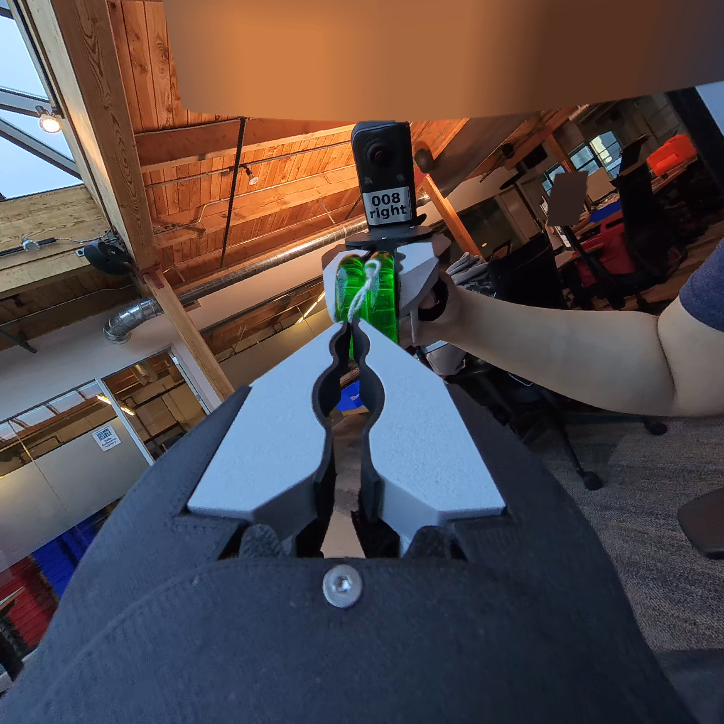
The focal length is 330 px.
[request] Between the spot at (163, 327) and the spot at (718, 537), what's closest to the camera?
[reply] spot at (718, 537)
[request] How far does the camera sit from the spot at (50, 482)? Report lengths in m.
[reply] 3.91
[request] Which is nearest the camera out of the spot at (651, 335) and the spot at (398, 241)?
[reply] spot at (398, 241)
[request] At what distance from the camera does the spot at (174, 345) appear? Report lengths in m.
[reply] 4.77
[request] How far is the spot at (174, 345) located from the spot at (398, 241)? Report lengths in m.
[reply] 5.29
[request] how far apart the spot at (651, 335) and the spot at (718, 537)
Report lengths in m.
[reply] 0.21
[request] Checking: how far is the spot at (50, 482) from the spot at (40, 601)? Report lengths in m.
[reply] 1.44
